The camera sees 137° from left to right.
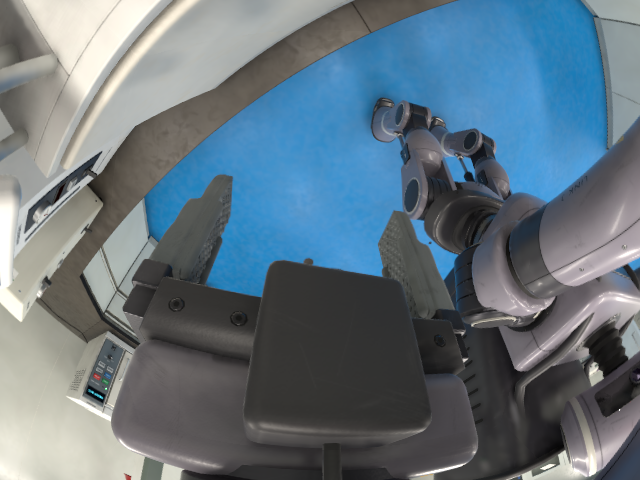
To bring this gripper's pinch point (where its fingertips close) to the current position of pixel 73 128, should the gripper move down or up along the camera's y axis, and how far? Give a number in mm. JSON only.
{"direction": "up", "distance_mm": 59}

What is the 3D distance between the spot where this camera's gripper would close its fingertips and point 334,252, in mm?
1660

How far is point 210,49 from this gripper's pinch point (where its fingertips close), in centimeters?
18.7

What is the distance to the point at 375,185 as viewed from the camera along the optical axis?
1485 mm

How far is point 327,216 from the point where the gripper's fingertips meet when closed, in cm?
147.4

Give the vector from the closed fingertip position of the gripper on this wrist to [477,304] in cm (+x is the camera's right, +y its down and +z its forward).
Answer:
(17.5, 8.6, 9.1)

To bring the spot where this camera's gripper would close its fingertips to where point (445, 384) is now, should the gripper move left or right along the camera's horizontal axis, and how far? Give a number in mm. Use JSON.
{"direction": "right", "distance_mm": 41}

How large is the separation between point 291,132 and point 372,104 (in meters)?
0.435

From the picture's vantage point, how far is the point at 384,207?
157.8 cm

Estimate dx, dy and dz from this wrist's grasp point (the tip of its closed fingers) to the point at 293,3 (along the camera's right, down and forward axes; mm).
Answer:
(-21, -221, 37)

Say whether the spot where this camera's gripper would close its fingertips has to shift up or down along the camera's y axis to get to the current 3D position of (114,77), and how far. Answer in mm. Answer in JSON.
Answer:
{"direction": "up", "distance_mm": 82}

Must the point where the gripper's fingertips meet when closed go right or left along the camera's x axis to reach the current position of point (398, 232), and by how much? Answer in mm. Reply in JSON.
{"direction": "right", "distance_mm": 49}

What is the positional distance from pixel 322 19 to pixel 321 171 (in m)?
1.059

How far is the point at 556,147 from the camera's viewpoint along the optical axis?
1.219m

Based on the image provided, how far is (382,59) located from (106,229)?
1341mm

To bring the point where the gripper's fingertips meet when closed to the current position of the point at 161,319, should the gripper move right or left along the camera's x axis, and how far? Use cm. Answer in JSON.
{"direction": "left", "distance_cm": 3.5}

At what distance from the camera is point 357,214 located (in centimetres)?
161.3

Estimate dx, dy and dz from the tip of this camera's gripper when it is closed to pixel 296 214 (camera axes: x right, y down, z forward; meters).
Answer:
(-0.137, -0.138, 1.460)

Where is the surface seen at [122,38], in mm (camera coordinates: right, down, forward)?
(-101, -103, 82)

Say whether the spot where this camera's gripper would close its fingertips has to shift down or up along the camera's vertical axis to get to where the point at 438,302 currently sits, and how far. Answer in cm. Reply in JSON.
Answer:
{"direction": "down", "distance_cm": 4.3}
